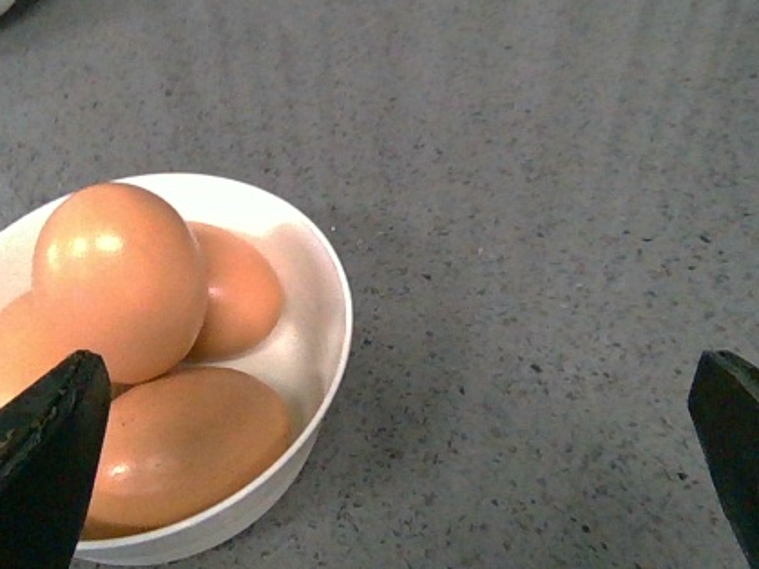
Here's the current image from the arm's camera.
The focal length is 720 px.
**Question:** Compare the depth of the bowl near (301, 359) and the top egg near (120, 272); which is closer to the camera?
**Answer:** top egg

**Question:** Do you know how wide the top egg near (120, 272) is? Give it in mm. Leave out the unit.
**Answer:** 48

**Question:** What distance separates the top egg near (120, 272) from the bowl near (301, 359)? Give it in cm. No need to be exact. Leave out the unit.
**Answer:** 7

